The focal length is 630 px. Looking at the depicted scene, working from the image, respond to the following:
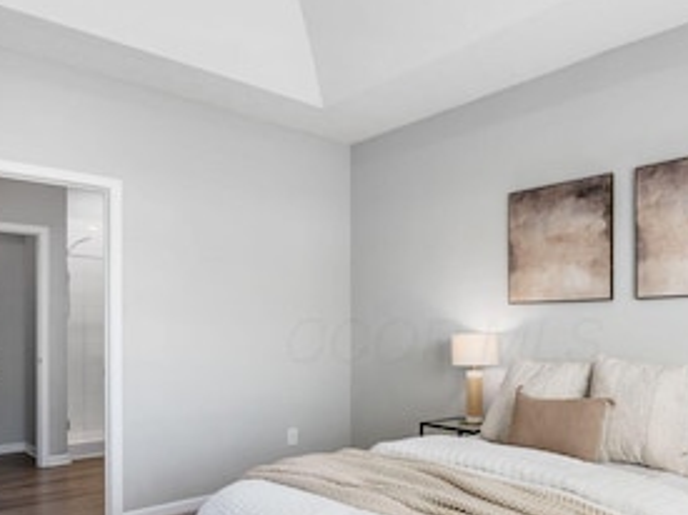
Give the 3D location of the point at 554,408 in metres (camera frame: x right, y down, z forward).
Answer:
(0.96, 0.69, 2.67)

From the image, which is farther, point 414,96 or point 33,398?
point 33,398

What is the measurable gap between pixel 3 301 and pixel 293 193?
138 inches

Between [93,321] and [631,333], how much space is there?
5.24 metres

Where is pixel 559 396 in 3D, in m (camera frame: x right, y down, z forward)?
(1.07, 0.68, 2.91)

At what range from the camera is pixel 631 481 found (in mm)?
1976

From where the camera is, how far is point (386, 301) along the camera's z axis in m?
4.72

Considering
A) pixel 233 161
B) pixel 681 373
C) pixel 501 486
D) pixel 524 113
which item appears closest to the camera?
pixel 501 486

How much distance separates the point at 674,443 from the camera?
2374 millimetres

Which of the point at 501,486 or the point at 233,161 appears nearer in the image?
the point at 501,486

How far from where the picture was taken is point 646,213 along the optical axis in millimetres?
3096

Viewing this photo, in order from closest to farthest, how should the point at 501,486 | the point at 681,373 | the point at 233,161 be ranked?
the point at 501,486
the point at 681,373
the point at 233,161

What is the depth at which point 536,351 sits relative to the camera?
3.62m

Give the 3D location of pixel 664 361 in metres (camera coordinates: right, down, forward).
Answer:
(1.63, 0.53, 2.94)

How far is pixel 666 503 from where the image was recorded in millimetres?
1770

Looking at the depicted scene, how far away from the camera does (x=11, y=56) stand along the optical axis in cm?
388

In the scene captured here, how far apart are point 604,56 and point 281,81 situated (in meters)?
1.93

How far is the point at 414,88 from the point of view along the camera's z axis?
3.98m

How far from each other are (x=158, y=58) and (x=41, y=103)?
709 millimetres

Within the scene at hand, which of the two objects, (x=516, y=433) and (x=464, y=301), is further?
(x=464, y=301)

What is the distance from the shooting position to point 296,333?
4777mm

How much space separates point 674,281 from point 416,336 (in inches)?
76.0

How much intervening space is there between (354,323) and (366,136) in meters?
1.44
